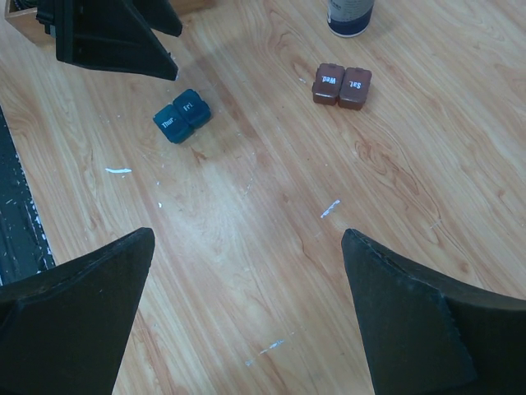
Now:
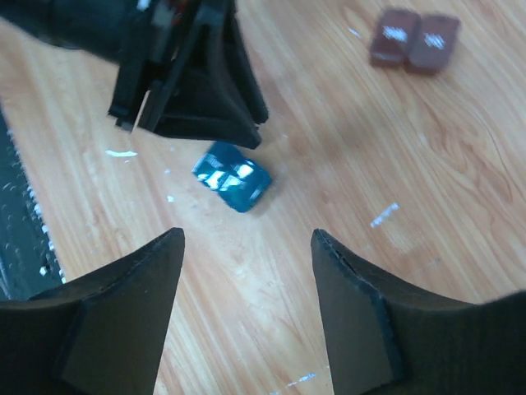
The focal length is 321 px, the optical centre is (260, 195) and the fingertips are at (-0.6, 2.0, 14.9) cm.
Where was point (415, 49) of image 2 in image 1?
[342, 89]
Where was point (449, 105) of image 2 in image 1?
[370, 129]
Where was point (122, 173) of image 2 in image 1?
[118, 186]
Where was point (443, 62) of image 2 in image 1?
[362, 98]
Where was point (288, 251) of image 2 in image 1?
[258, 241]
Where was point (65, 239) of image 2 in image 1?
[63, 244]
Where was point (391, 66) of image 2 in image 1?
[329, 103]
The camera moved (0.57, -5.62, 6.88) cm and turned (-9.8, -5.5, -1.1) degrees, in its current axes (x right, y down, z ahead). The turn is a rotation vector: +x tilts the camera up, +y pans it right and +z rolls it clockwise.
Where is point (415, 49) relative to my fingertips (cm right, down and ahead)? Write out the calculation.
In image 1: (342, 89)
Lens distortion: small, but the point shifts too little to triangulate reliably
Depth ≈ 23.6 cm
Right of the camera = (x − centre x) × depth ÷ focal length = (415 − 260) × 23.6 ÷ 321 = 11.4 cm
Down from the camera = (y − centre y) × depth ÷ focal length = (49 − 195) × 23.6 ÷ 321 = -10.7 cm
Offset = (right, down, depth) − fingertips = (11.4, -10.7, 23.6) − (-0.6, 2.0, 14.9) = (12.0, -12.7, 8.7) cm
If I closed now, would that point be between the fingertips? no
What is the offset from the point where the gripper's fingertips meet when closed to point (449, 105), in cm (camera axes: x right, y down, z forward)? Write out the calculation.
In image 1: (370, 129)
Lens distortion: small
Corrected for the turn = (370, 129) rotated by (9.8, 5.5, 1.1) degrees = (415, 68)
Parallax in y = 68 − 105 = -37 px
Pixels from centre = 68 − 195 = -127 px
Depth = (focal length × move down − pixels from centre × move ahead) ÷ parallax = (321 × (-5.62) − (-127) × 6.88) ÷ (-37) = (-1804.02 − (-873.76)) ÷ (-37) = -930.26 ÷ (-37) = 25.1 cm
Right of the camera ≈ 15.0 cm
Down from the camera ≈ -7.1 cm
Offset = (right, down, depth) − fingertips = (15.0, -7.1, 25.1) − (-0.6, 2.0, 14.9) = (15.6, -9.1, 10.2) cm
If I closed now, would that point be between the fingertips? no
